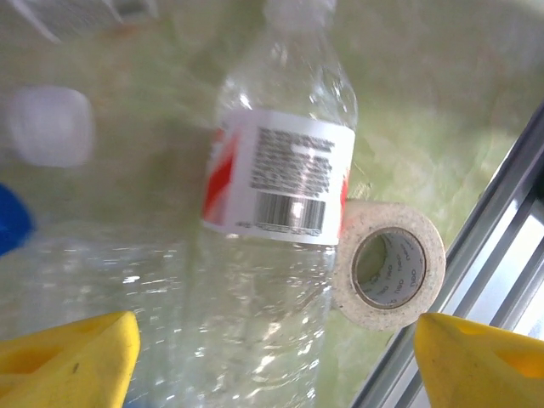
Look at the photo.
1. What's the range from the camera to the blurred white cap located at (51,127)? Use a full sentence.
The estimated depth of the blurred white cap located at (51,127) from the camera is 12.4 centimeters.
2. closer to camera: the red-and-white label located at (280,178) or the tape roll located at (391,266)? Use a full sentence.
For the red-and-white label located at (280,178) versus the tape roll located at (391,266), closer to the camera is the red-and-white label.
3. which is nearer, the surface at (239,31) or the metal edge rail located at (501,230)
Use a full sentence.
Of the surface at (239,31) and the metal edge rail located at (501,230), the camera is closer to the surface at (239,31).
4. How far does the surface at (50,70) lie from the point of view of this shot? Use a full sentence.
In this image, the depth of the surface at (50,70) is roughly 16.3 centimeters.
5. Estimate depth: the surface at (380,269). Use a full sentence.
The image puts the surface at (380,269) at a depth of 20.5 centimeters.
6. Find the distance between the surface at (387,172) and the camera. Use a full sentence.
From the lens, the surface at (387,172) is about 20.4 centimeters away.
